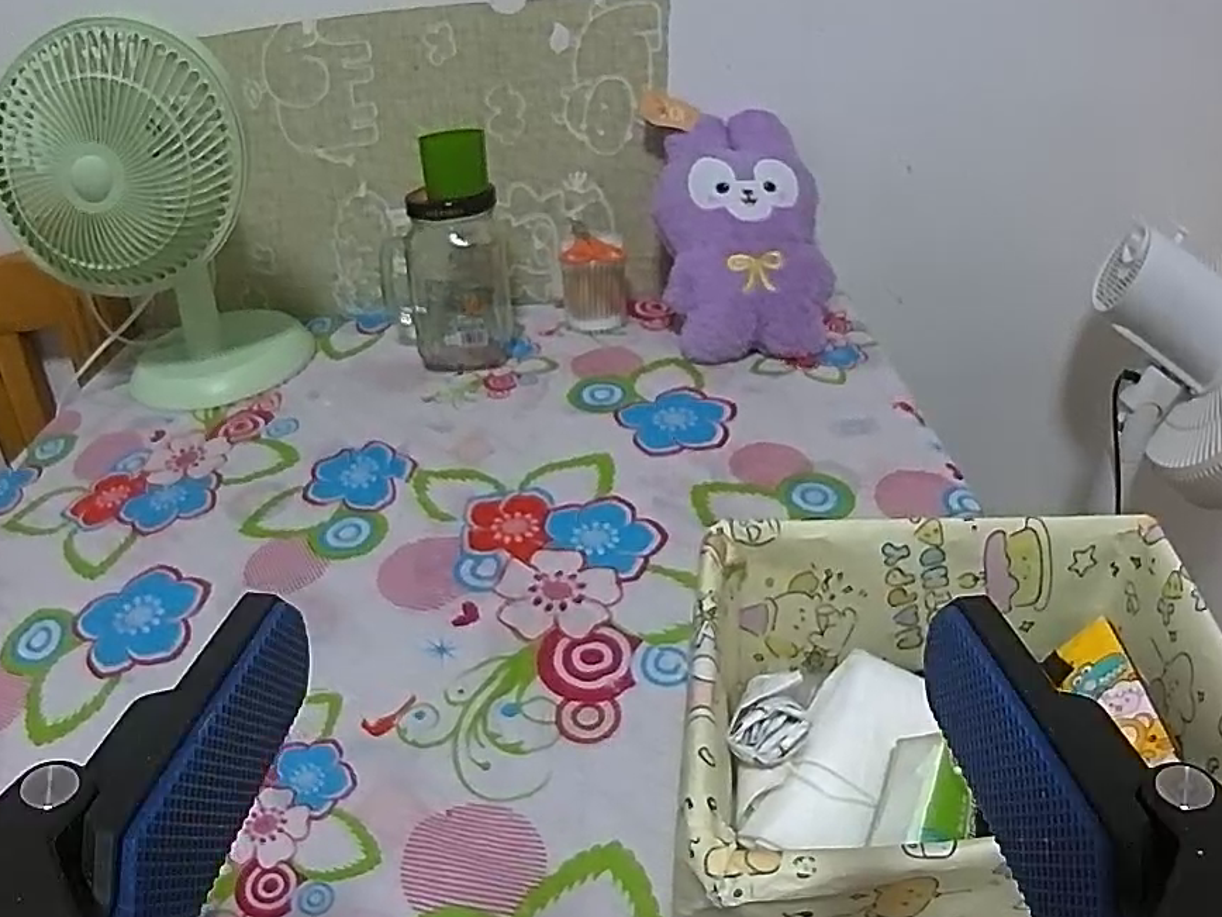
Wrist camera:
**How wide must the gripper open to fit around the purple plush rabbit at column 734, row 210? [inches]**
4.6

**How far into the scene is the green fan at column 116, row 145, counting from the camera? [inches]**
20.1

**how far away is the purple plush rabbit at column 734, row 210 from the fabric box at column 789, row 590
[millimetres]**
408

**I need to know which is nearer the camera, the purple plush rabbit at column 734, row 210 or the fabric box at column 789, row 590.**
fabric box

